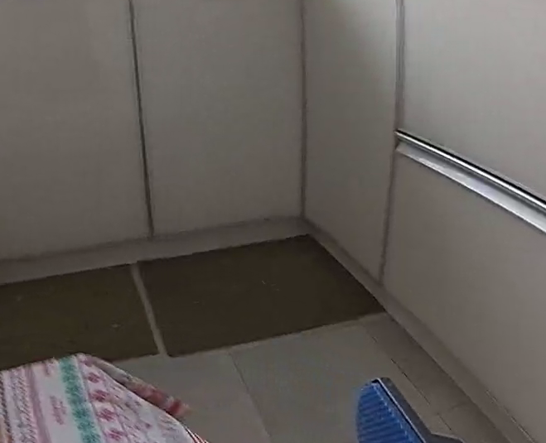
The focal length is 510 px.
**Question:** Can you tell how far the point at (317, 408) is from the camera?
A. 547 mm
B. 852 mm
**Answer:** B.

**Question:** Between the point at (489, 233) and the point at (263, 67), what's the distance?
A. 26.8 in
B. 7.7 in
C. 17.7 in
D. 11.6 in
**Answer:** A.

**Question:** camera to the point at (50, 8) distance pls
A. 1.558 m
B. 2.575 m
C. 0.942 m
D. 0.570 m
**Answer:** C.

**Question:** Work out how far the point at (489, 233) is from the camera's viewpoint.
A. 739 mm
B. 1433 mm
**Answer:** A.

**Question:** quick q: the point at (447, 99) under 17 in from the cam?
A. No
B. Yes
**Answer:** A.

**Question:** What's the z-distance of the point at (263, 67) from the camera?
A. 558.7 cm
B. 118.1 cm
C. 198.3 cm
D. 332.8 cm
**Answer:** B.

